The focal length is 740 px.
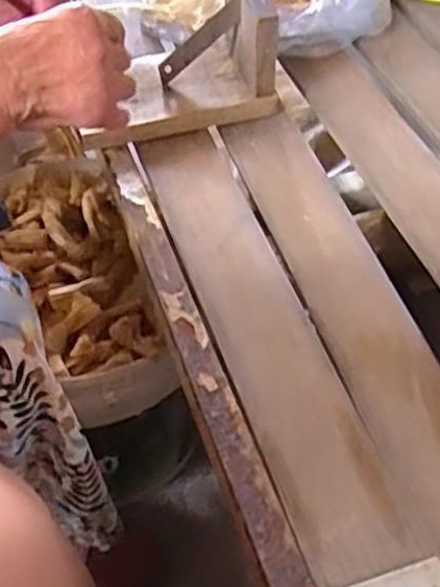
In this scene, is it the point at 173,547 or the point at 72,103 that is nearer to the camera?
the point at 72,103

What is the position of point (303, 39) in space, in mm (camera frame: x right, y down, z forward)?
(70, -213, 613)

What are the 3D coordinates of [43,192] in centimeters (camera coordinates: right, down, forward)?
(-16.3, -9.3, 67.1)

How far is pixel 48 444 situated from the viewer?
44.8 centimetres

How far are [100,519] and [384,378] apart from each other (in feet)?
0.75

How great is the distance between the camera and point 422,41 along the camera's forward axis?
2.140 feet

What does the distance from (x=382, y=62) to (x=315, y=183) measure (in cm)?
17.4

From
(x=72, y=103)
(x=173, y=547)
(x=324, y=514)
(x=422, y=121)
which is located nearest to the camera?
(x=324, y=514)

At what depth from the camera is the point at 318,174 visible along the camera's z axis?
0.54 m

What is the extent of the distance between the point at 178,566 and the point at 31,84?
479 millimetres

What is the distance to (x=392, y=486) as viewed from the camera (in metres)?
0.40

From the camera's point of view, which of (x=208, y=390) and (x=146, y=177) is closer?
(x=208, y=390)

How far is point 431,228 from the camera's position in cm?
51.0

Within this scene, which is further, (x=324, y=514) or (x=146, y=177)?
(x=146, y=177)

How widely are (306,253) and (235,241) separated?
0.05 m

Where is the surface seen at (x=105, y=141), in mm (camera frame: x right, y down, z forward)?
(-87, -115, 553)

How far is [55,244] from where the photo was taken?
0.62 meters

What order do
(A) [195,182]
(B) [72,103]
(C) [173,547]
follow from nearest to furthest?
(B) [72,103]
(A) [195,182]
(C) [173,547]

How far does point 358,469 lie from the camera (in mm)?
401

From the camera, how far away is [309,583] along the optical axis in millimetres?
361

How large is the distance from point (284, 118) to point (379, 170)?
0.09m

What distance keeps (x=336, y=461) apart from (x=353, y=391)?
45 mm

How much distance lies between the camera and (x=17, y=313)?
365mm
